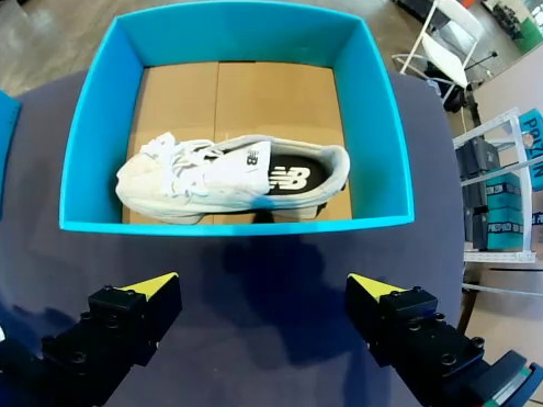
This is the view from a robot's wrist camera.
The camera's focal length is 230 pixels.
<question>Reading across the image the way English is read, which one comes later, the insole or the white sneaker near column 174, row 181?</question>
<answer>the insole</answer>
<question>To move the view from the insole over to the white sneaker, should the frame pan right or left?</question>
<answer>left</answer>
